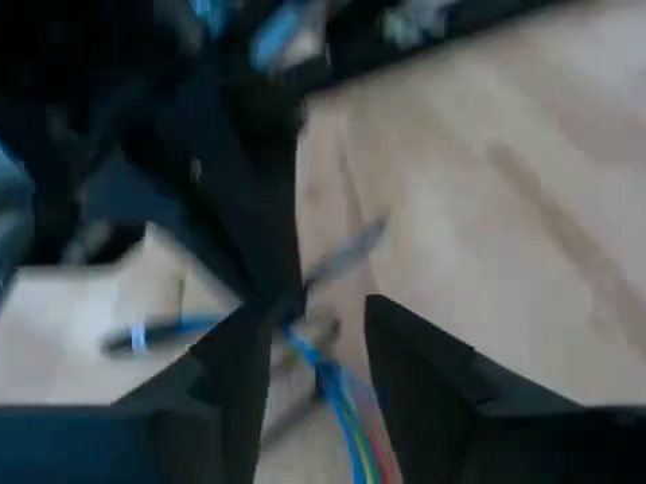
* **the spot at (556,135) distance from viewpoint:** 28.8 centimetres
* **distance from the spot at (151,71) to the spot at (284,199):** 5.9 centimetres
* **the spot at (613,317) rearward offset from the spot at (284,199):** 4.7 centimetres
